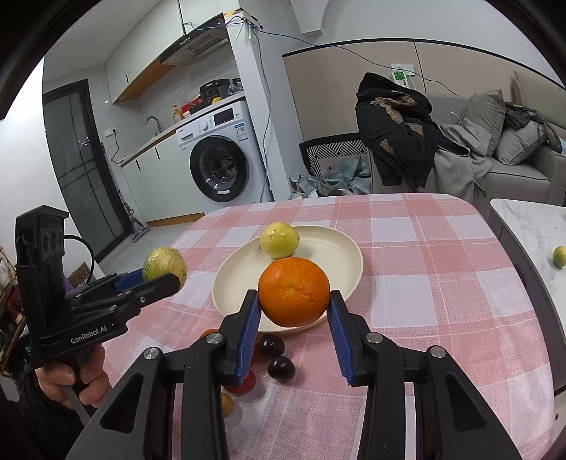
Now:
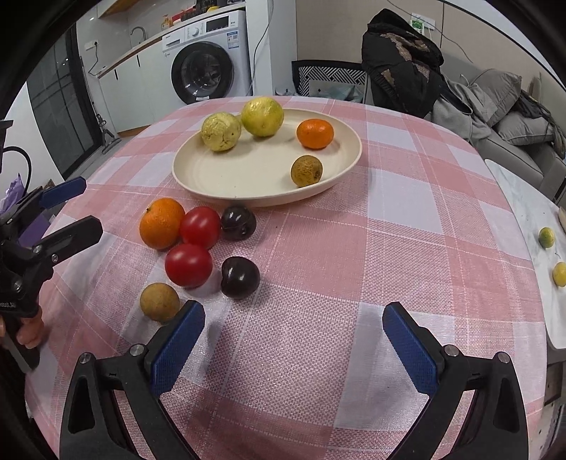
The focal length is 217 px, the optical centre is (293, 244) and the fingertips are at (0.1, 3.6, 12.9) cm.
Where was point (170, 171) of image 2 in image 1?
[210, 293]
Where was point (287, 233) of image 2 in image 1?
[308, 351]
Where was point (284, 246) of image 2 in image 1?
[307, 361]
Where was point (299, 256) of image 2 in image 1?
[319, 368]
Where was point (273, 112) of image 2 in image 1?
[286, 237]
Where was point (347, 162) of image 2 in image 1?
[353, 281]
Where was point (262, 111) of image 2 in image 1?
[277, 238]
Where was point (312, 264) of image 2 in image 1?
[328, 373]
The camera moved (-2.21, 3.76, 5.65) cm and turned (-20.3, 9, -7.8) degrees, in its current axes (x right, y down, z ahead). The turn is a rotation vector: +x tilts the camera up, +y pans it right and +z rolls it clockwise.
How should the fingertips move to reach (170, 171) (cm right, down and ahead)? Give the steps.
Same point in image 1: (210, 293)
Lens distortion: too large to triangulate
Depth ≈ 22.9 cm
Right of the camera ≈ -15.4 cm
Down from the camera ≈ -9.2 cm
From the fingertips = (right, down, depth) - fingertips = (-15.4, -9.2, 22.9) - (0.1, 3.6, 12.9) = (-15.5, -12.8, 10.0) cm
Would the fingertips close on that exact spot? no
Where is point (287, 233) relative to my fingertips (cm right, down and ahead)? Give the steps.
Same point in image 1: (308, 351)
Lens distortion: too large to triangulate
Depth ≈ 15.8 cm
Right of the camera = (x - centre x) · depth / focal length = (287 - 293) · 15.8 / 217 = -0.4 cm
Down from the camera = (y - centre y) · depth / focal length = (233 - 244) · 15.8 / 217 = -0.8 cm
From the fingertips = (right, down, depth) - fingertips = (-0.4, -0.8, 15.8) - (0.1, 3.6, 12.9) = (-0.5, -4.4, 2.9) cm
Would the fingertips close on that exact spot? no
